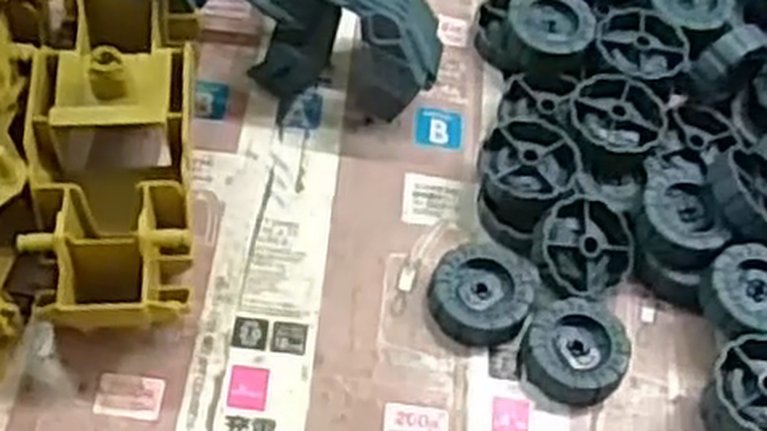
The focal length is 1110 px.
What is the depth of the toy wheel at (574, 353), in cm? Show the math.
Edges: (517, 353), (631, 353)
Physical size ≈ 4.2 cm
Size in the image = 631 - 517 = 114 px
Depth = focal length · physical size / size in the image = 1110 · 4.2 / 114 = 40.9 cm
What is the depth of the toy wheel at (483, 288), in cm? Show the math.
Edges: (426, 294), (538, 294)
Physical size ≈ 4.3 cm
Size in the image = 538 - 426 = 112 px
Depth = focal length · physical size / size in the image = 1110 · 4.3 / 112 = 42.6 cm
